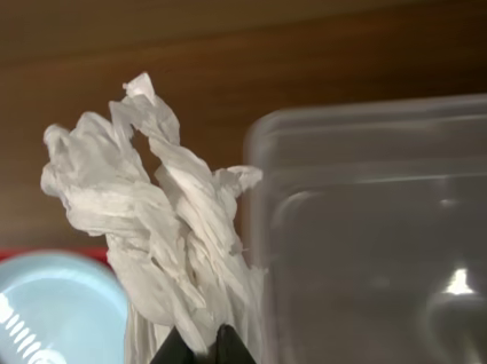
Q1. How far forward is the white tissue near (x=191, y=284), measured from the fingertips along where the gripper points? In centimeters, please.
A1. Roughly 1.0 centimeters.

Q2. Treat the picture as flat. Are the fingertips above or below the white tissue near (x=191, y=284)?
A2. Below.

